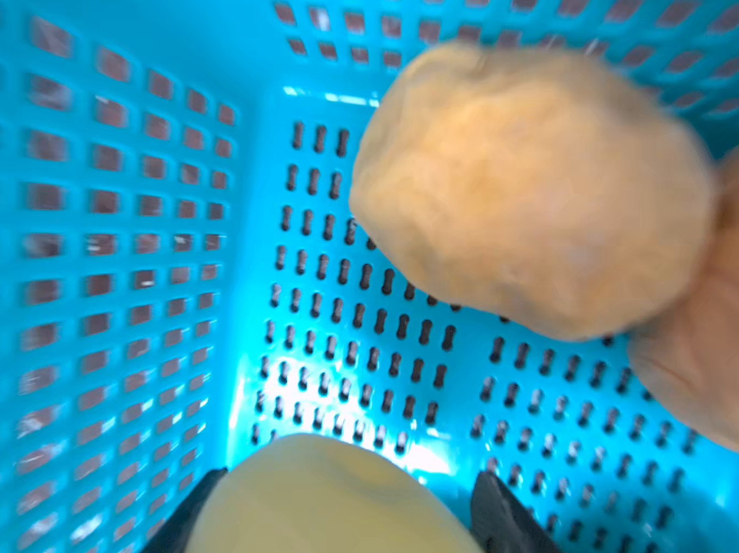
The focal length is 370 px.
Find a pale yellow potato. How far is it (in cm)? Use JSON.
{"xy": [532, 193], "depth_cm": 7.8}
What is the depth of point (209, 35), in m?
0.106
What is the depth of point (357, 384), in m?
0.151
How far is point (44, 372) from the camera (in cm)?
9.6
